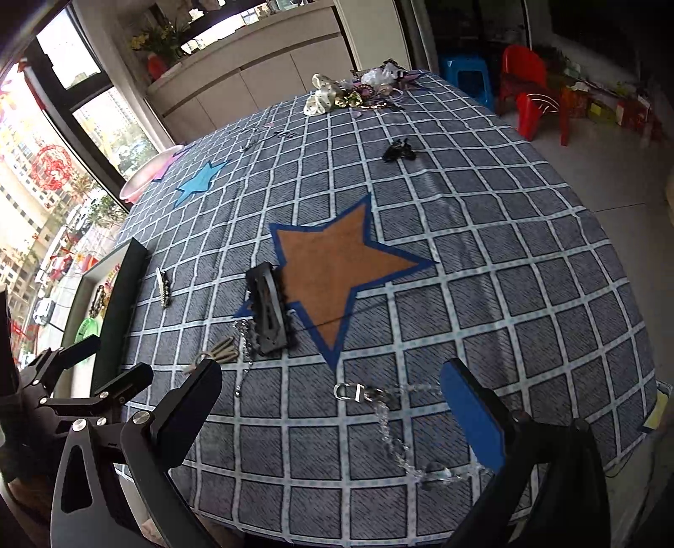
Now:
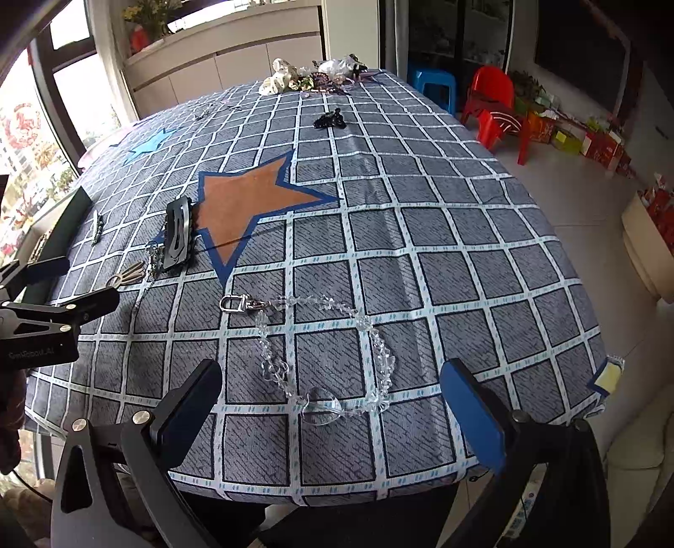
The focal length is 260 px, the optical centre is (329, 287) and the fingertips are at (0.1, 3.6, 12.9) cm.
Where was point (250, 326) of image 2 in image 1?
[369, 413]
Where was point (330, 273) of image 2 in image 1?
[439, 356]
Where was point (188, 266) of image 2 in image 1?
[289, 347]
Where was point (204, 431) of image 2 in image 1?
[331, 503]
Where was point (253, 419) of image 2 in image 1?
[377, 490]
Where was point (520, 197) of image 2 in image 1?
[594, 233]
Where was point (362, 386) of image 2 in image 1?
[468, 456]
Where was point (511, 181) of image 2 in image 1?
[585, 215]
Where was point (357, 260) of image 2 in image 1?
[463, 339]
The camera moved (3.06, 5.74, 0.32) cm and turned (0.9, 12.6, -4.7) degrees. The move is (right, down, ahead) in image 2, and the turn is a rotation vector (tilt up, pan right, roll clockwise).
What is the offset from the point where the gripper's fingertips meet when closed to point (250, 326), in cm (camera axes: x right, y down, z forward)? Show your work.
Same point in image 1: (369, 413)
Lens distortion: too large to triangulate
Depth by eye ≈ 14.1 cm
Right of the camera ≈ -4.5 cm
Down from the camera ≈ 2.2 cm
From the fingertips = (right, down, depth) - fingertips = (-4.5, 2.2, 14.1) - (0.1, 3.6, 12.9) = (-4.6, -1.4, 1.2) cm
Between the fingers? no
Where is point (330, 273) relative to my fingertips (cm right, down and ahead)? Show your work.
Same point in image 1: (439, 356)
Lens distortion: small
Without the rotation = (439, 356) rotated by (-0.9, -12.6, 4.7) degrees = (371, 362)
Parallax in y = 362 - 273 = 89 px
Pixels from centre = 362 - 287 = 75 px
Depth = (focal length · move down - pixels from centre · move ahead) / parallax = (260 · 5.74 - 75 · 0.32) / 89 = (1492.4 - 24) / 89 = 1468.4 / 89 = 16.5 cm
Right of the camera = (x - centre x) · depth / focal length = (330 - 329) · 16.5 / 260 = 0.1 cm
Down from the camera = (y - centre y) · depth / focal length = (273 - 287) · 16.5 / 260 = -0.9 cm
From the fingertips = (right, down, depth) - fingertips = (0.1, -0.9, 16.5) - (0.1, 3.6, 12.9) = (0.0, -4.5, 3.6) cm
Between the fingers? no
